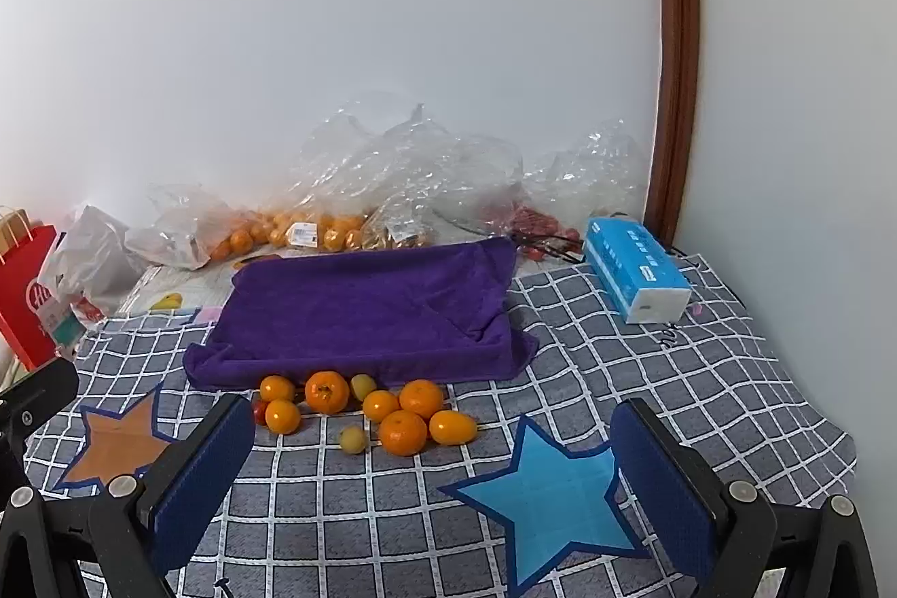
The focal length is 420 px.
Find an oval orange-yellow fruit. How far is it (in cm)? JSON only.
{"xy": [449, 427], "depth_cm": 34.5}
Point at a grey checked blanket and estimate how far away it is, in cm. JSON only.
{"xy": [358, 577], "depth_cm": 24.8}
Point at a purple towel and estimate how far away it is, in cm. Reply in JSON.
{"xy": [404, 314], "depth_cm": 50.3}
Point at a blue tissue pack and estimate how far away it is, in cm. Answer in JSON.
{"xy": [646, 286], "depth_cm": 42.9}
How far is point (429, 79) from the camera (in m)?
0.619
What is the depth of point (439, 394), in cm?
37.7
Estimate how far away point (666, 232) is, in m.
0.726
